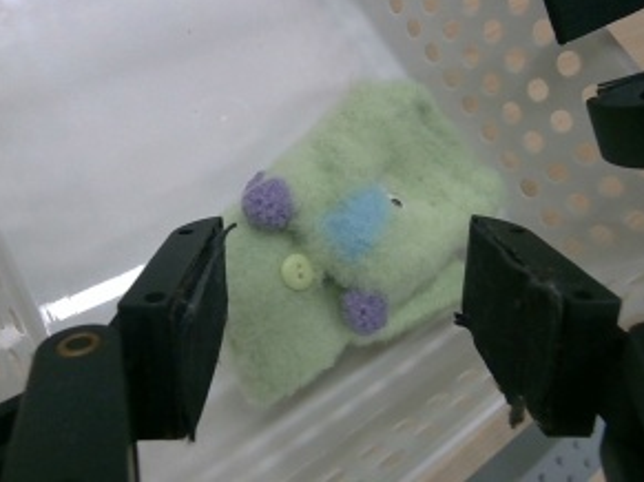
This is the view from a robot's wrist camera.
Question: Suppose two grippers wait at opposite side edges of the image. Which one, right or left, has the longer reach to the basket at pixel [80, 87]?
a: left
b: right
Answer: b

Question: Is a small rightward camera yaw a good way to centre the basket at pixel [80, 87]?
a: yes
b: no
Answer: b

